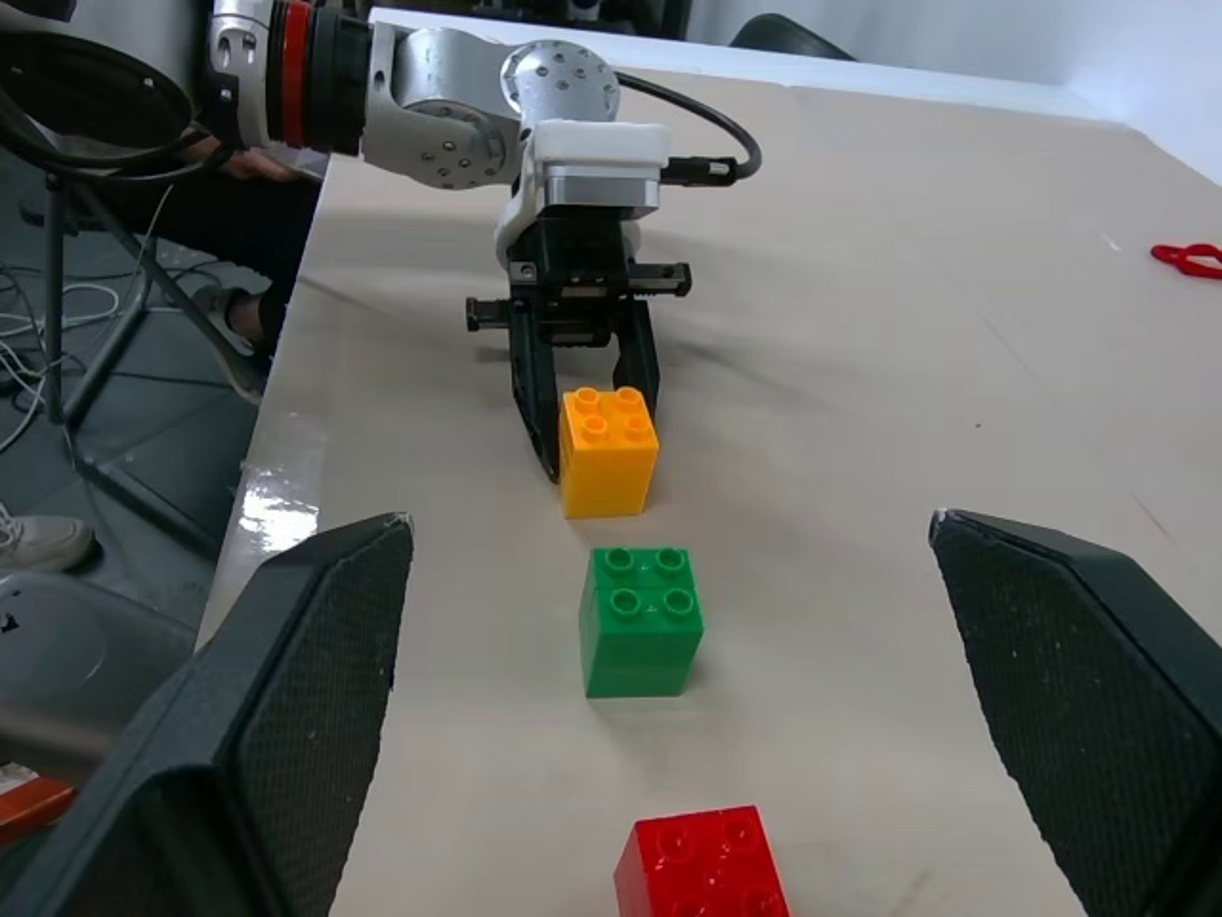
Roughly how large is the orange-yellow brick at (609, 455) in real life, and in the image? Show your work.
Actual size ≈ 4.6 cm
Edges: (609, 392), (609, 514)
Apparent size = 514 - 392 = 122 px
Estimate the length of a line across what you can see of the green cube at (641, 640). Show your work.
Actual size ≈ 4.6 cm
Edges: (641, 549), (641, 696)
Apparent size = 696 - 549 = 147 px
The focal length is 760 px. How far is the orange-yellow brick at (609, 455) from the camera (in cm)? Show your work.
Distance from the camera = focal length · actual size / apparent size = 760 · 4.6 / 122 = 28.7 cm
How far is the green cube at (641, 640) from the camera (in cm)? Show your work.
Distance from the camera = focal length · actual size / apparent size = 760 · 4.6 / 147 = 23.8 cm
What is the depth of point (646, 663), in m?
0.23
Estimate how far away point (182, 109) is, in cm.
29.1
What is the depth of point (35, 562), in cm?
109.4
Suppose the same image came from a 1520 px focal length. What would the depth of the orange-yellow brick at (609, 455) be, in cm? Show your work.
Distance from the camera = focal length · actual size / apparent size = 1520 · 4.6 / 122 = 57.3 cm
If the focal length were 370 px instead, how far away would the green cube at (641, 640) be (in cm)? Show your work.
Distance from the camera = focal length · actual size / apparent size = 370 · 4.6 / 147 = 11.6 cm
